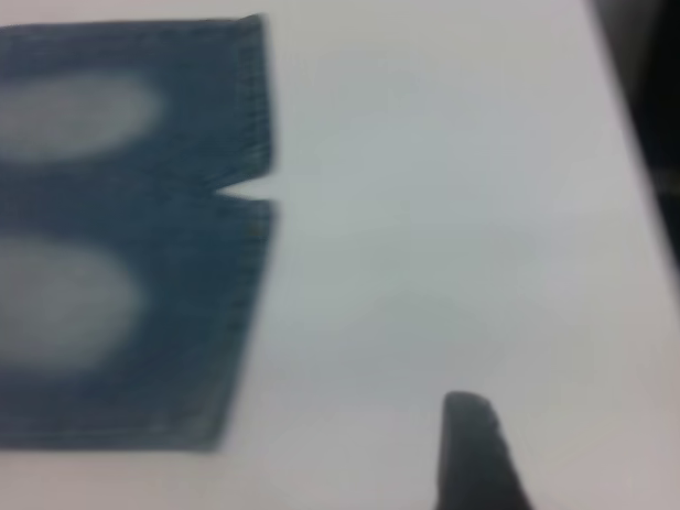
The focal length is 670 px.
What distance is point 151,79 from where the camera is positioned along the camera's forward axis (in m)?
0.577

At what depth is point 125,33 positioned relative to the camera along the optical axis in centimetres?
61.0

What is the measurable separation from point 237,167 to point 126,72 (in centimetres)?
15.3

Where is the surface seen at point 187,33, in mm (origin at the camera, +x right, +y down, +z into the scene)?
(-136, -198, 603)

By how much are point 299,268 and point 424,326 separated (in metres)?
0.098

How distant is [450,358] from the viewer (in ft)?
1.406

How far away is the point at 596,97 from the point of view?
0.523m

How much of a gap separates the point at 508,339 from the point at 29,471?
314mm

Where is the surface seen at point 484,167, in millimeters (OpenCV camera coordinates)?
(107, -65, 500)

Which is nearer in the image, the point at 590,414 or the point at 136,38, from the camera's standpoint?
the point at 590,414

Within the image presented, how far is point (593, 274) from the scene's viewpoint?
1.463 feet

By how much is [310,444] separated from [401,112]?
269 millimetres

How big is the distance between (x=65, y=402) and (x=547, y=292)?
32.4 cm

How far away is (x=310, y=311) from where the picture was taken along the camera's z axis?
45.5 cm

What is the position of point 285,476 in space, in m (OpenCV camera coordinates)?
(-0.032, 0.133, 0.403)

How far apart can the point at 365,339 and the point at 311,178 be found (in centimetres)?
13.9

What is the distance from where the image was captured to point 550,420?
0.403 metres

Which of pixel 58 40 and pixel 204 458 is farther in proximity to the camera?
pixel 58 40

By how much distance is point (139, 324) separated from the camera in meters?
0.463

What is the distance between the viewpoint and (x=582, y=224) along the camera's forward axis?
46.6 cm

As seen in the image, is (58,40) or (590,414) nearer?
(590,414)
